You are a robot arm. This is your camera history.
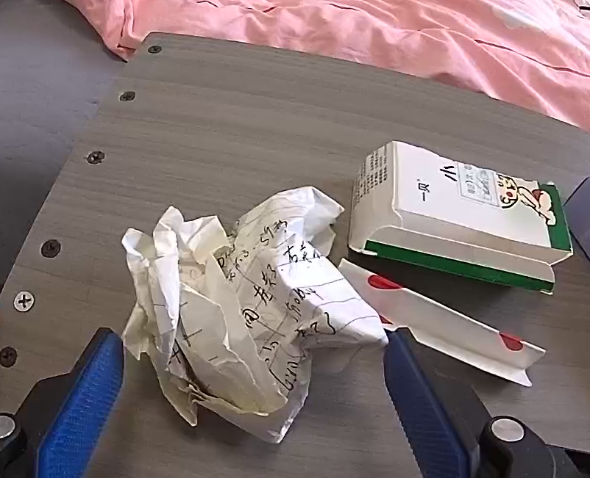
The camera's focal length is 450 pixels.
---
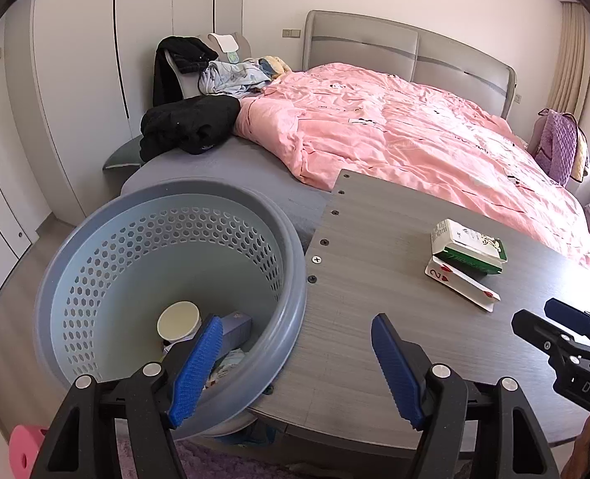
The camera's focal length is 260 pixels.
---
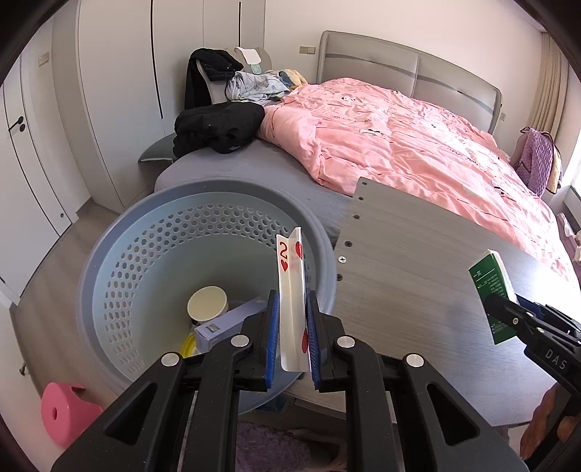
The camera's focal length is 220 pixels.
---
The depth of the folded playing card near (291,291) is 124 mm.
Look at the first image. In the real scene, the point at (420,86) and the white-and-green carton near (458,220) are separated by 115 mm, point to point.
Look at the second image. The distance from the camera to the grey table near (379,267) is 225 mm.
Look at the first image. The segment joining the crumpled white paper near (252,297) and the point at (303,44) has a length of 367 mm.
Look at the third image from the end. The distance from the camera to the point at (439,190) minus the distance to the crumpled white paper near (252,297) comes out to 46 mm.
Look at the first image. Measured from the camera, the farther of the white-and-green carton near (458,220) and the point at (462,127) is the point at (462,127).
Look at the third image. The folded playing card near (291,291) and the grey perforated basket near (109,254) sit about 226 mm from each other.
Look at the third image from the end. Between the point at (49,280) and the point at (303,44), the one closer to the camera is the point at (49,280).
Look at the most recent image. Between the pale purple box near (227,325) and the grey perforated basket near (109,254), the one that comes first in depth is the grey perforated basket.
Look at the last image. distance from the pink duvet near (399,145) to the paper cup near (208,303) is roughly 730 mm
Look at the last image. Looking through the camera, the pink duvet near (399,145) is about 637 mm away.
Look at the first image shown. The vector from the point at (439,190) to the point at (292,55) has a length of 126 mm.
